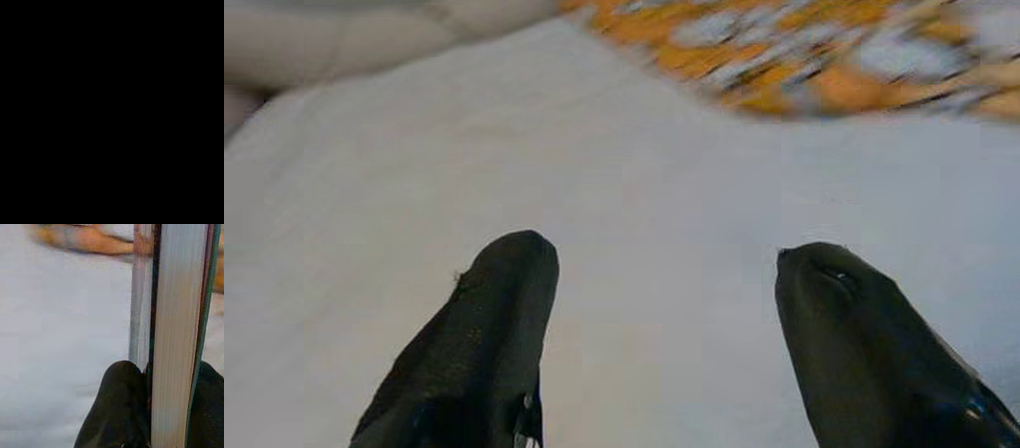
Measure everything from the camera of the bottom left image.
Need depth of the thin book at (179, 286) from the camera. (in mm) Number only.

59

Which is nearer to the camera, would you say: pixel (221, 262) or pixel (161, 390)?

pixel (161, 390)

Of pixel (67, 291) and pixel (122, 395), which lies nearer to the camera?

pixel (122, 395)

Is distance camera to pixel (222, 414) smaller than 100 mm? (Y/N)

Y

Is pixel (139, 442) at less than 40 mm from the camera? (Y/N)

N

